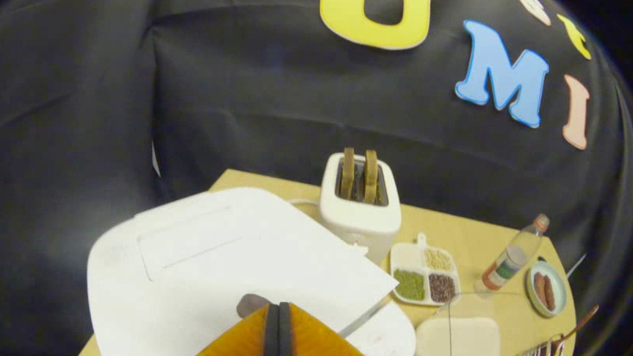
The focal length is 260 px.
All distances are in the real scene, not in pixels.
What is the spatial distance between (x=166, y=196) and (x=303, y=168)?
53.7 centimetres

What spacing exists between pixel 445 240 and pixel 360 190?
0.350 meters

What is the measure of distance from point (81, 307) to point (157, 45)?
1.064 meters

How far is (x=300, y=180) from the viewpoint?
820mm

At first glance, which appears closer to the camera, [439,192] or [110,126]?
[110,126]

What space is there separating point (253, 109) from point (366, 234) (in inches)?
20.96

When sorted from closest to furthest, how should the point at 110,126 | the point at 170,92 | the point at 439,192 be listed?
the point at 110,126 → the point at 170,92 → the point at 439,192

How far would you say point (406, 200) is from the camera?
81.7 cm

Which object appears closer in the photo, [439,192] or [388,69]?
[388,69]

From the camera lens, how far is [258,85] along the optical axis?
662 millimetres

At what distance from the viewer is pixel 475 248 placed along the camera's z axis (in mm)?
588

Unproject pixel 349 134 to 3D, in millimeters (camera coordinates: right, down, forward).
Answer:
(98, -145, 724)

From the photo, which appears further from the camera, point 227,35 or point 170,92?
point 170,92

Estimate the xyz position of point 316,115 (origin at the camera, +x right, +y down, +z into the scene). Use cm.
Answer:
(0.5, -20.4, 70.1)

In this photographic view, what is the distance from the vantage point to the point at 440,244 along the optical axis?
0.588m

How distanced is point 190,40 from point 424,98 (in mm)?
709

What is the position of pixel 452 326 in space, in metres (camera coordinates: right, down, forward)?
(0.283, 0.308, 0.350)

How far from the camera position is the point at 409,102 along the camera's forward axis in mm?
656

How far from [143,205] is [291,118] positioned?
600 mm

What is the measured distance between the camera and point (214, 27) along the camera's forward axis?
0.562 m

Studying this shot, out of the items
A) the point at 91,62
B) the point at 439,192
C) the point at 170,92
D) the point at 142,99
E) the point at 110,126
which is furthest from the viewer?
the point at 439,192

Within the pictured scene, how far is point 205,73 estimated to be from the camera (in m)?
0.642

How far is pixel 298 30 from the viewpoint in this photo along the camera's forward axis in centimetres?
57.2
